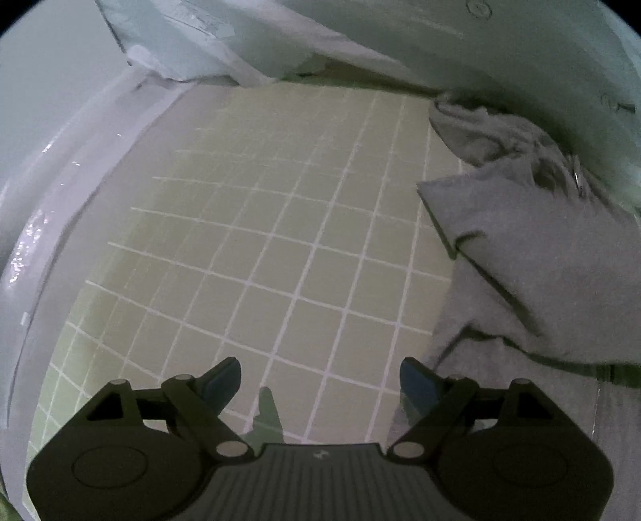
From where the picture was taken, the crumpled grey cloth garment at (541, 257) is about 8.1 inches away.
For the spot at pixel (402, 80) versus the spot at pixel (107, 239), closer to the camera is the spot at pixel (107, 239).
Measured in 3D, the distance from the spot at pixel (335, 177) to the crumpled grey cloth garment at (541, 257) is 8.0 inches.
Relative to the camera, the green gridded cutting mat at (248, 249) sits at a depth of 9.4 inches.
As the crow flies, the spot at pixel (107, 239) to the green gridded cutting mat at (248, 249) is 6.6 inches.
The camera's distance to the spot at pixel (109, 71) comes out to 12.5 inches.
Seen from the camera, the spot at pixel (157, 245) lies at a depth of 9.6 inches.
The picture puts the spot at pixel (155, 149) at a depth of 12.4 inches.
